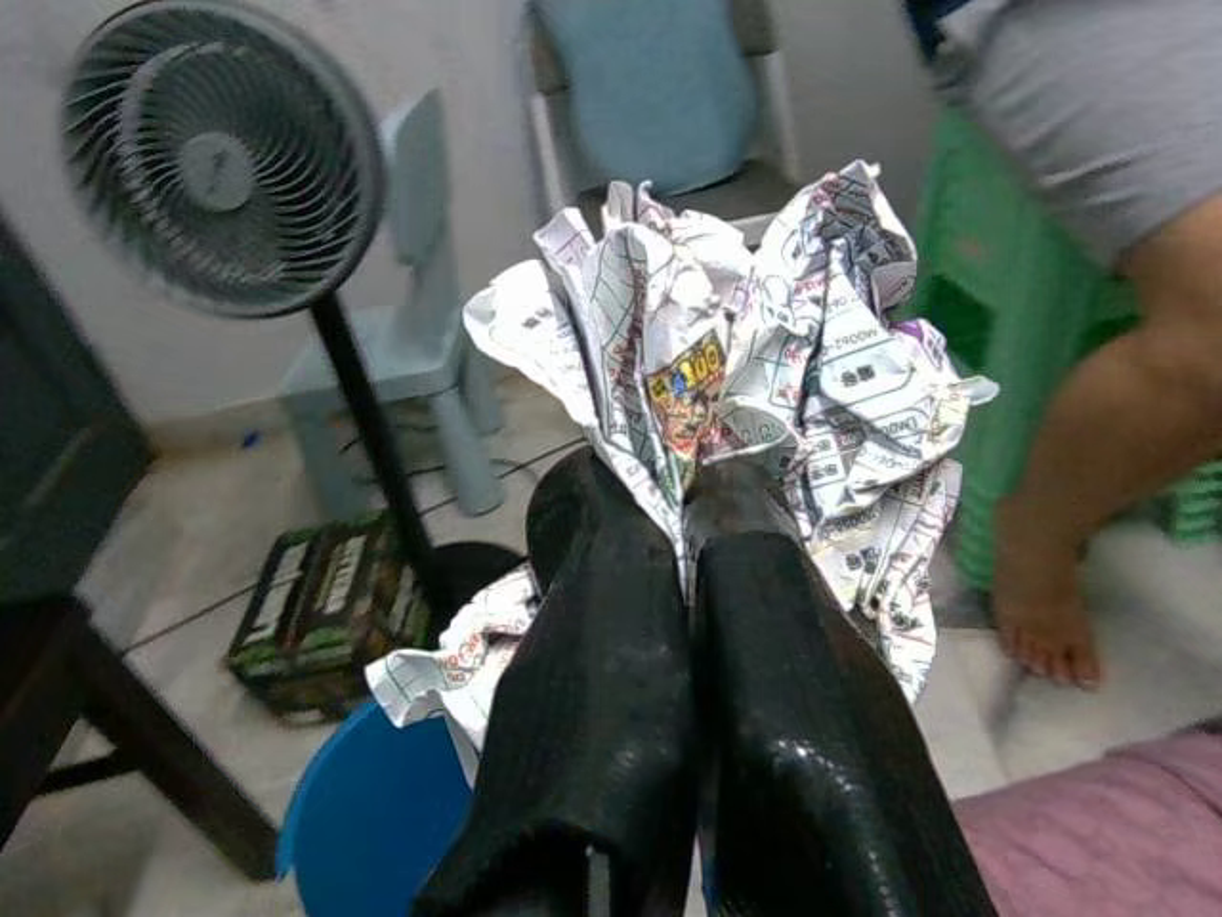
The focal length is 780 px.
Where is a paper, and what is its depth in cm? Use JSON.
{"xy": [694, 352], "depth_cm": 9.4}
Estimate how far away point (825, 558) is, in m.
0.109
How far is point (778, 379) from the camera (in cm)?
10.4
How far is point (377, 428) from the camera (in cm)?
91.9
